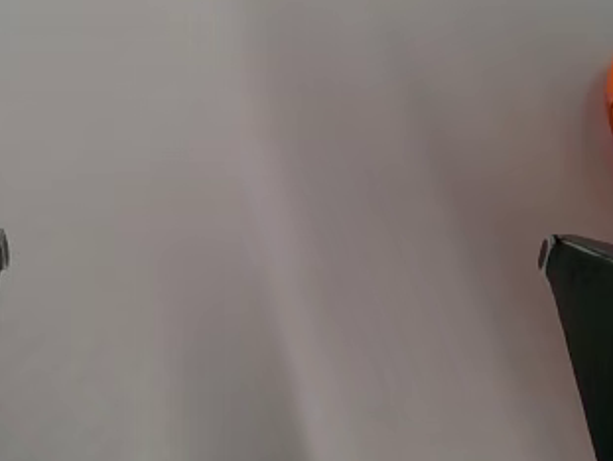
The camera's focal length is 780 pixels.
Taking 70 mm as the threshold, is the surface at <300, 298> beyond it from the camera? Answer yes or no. yes
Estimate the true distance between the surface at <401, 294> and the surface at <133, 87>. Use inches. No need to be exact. About 3 in apart.
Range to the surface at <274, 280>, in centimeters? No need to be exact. I'd say 16 cm.
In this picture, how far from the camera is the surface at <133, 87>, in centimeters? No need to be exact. It's roughly 17 cm from the lens.
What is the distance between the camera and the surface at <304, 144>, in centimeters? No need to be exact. That's 18 cm.
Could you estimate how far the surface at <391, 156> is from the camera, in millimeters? 192 mm or so.
